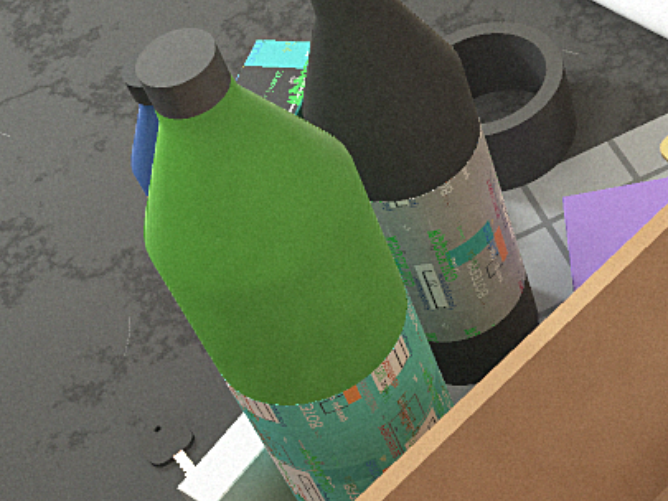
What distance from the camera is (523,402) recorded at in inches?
22.99

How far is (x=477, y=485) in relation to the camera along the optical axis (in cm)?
59.0

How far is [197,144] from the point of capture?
532 mm

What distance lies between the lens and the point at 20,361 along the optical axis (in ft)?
2.922

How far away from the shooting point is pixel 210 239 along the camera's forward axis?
21.51 inches

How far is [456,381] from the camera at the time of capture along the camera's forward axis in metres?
0.781

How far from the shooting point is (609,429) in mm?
641

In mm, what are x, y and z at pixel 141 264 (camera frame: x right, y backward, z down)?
(-118, -914, 9)

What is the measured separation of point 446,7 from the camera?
986 mm

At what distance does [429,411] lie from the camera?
65.4cm
